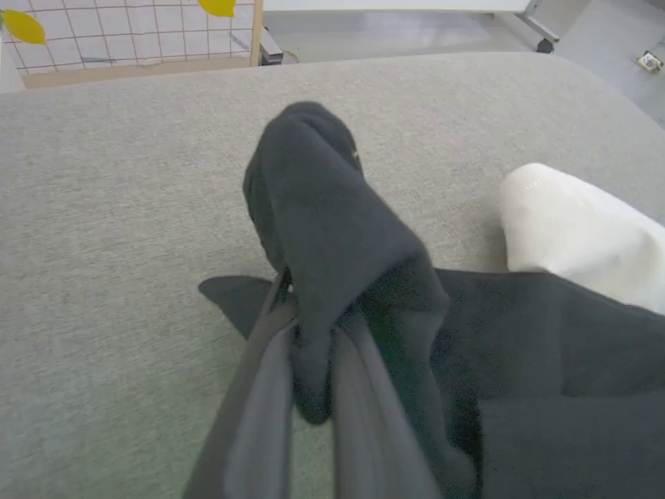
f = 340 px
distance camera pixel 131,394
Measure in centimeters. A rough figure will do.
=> 12 centimeters
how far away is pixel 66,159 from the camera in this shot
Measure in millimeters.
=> 162 millimeters
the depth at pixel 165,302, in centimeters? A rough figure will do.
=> 14 centimeters
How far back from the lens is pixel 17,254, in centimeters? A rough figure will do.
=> 13 centimeters
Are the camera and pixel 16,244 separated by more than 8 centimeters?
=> yes
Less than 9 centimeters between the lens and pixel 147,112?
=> no
